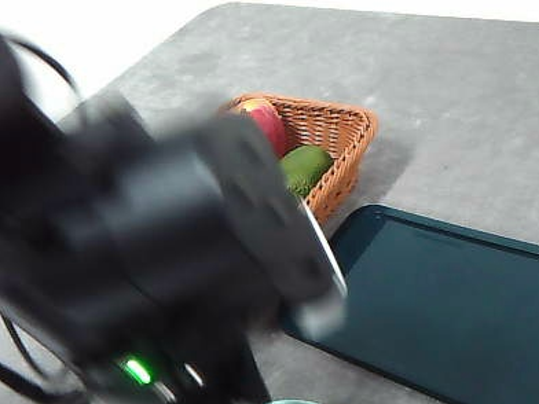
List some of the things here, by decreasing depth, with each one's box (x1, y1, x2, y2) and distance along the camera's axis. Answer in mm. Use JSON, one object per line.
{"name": "red apple", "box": [232, 98, 287, 158], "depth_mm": 630}
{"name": "brown wicker basket", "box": [224, 93, 378, 223], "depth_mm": 628}
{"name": "green avocado", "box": [280, 146, 333, 198], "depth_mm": 585}

